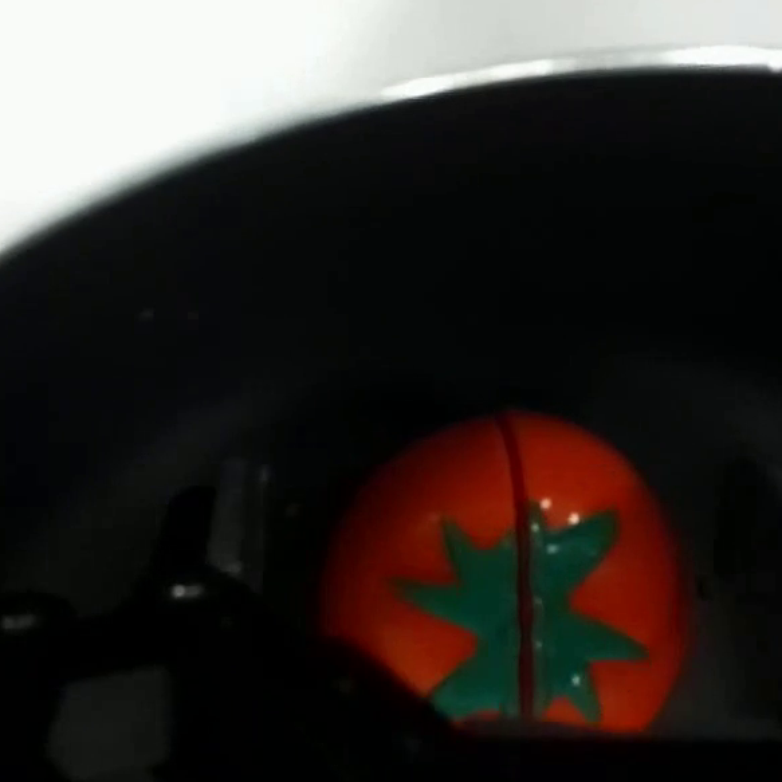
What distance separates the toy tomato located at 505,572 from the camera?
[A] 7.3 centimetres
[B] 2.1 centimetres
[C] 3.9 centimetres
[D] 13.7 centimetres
[D]
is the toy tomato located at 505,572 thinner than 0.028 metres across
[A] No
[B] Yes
[A]
